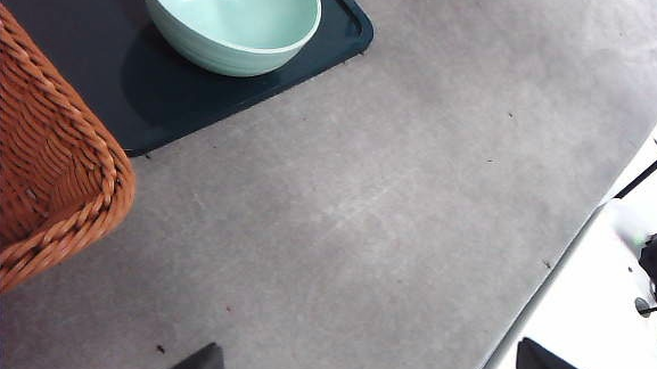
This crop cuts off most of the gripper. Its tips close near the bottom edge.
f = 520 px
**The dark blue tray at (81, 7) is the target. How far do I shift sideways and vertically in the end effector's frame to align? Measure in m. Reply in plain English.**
Move the gripper 0.195 meters left and 0.090 meters up.

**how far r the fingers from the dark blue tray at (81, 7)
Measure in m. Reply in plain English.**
That's about 0.347 meters.

